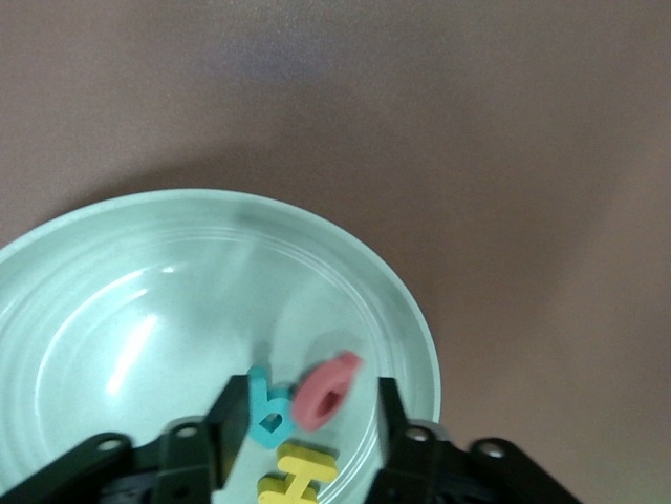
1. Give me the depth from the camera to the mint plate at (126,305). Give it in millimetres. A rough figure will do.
162 mm
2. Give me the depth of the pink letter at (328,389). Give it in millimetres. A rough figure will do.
174 mm
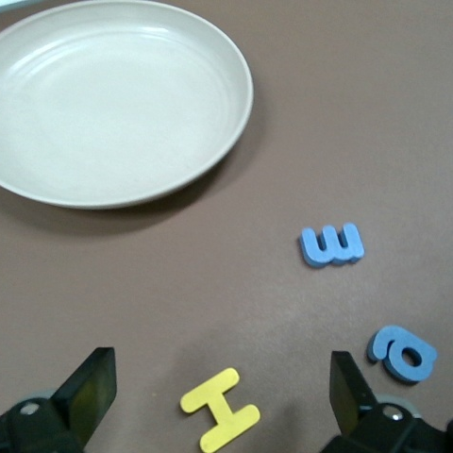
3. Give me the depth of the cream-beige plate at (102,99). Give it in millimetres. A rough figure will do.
279 mm
